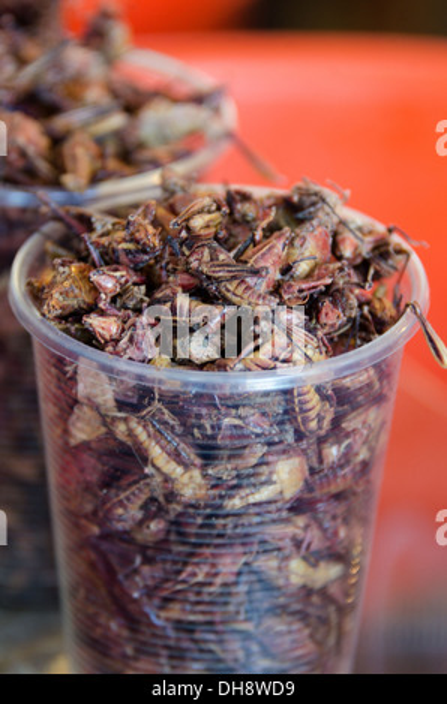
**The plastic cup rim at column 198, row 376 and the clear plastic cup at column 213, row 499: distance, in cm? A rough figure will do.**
3 centimeters.

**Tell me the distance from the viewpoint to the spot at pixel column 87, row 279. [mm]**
245 millimeters.

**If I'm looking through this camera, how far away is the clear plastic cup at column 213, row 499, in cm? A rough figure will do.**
24 centimeters.

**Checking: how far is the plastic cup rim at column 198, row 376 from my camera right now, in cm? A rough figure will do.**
22 centimeters.

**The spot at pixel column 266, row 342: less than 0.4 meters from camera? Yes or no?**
Yes.

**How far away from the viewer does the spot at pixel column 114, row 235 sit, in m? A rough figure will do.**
0.25 meters.

